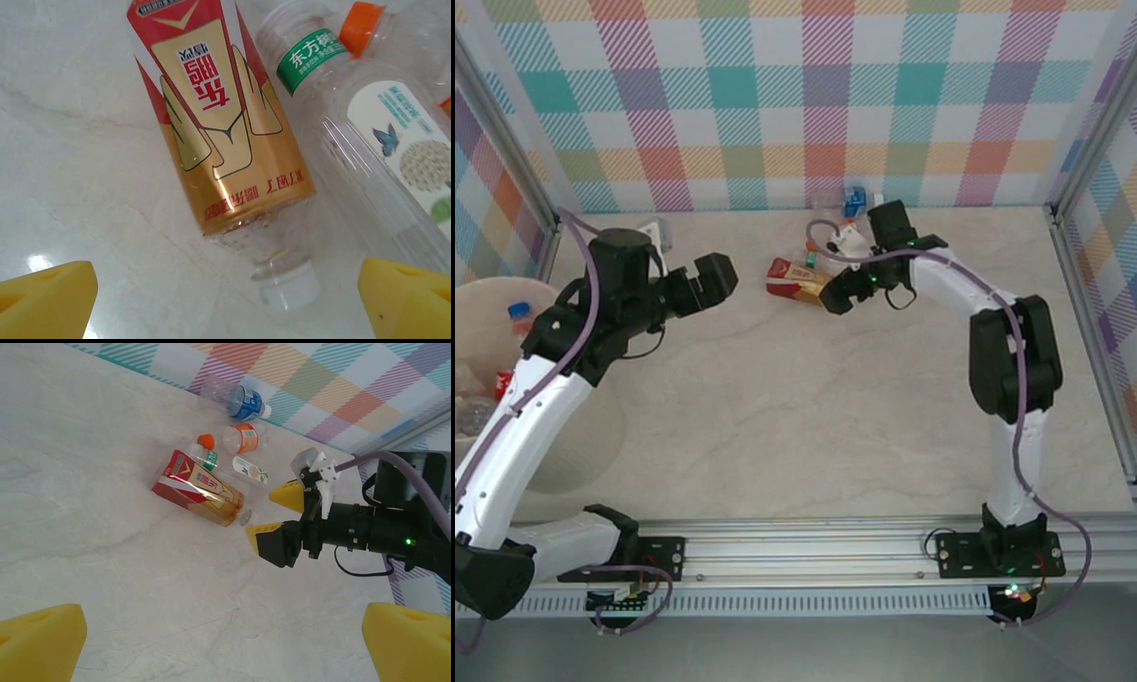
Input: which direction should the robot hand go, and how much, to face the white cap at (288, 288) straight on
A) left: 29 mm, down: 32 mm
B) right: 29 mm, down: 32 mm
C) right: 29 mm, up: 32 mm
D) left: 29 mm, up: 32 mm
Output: B) right: 29 mm, down: 32 mm
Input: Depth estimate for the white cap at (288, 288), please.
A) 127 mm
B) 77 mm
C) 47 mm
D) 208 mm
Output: A) 127 mm
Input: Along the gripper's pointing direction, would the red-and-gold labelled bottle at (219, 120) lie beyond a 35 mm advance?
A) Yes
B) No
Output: A) Yes
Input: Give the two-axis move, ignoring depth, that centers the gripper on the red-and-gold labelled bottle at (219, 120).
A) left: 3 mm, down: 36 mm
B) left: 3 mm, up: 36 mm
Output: B) left: 3 mm, up: 36 mm
